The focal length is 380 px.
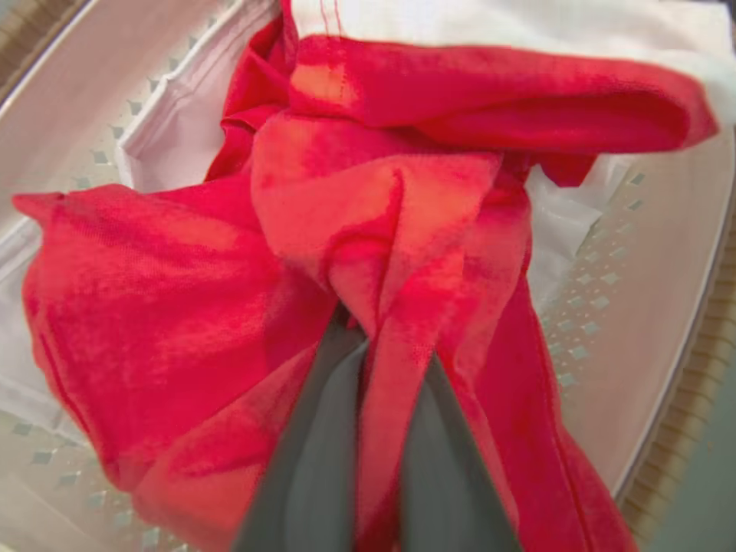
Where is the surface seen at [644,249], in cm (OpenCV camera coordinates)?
(12.6, -1.2, 16.8)

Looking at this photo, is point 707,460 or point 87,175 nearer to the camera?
point 87,175

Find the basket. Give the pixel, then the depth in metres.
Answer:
(724, 307), 0.125 metres

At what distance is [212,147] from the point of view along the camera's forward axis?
18.0 centimetres

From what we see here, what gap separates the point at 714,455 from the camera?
0.931ft

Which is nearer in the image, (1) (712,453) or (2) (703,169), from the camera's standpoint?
(2) (703,169)

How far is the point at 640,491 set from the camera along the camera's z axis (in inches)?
4.69

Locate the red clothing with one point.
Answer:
(179,307)

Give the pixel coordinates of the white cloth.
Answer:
[487, 22]

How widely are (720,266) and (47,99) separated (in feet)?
0.782

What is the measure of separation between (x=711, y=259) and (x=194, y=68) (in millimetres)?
220

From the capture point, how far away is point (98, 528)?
5.01 inches

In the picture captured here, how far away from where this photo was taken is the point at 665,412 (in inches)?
4.94

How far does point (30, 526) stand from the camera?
0.364 feet

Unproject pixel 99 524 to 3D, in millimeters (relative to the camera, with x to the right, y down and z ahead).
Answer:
(-94, 87, 128)

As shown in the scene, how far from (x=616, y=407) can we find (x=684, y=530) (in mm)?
241

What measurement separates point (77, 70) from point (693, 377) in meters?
0.229

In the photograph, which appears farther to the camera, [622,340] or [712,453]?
[712,453]

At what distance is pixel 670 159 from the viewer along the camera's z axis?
16.8cm

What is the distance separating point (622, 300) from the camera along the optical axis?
0.166 m
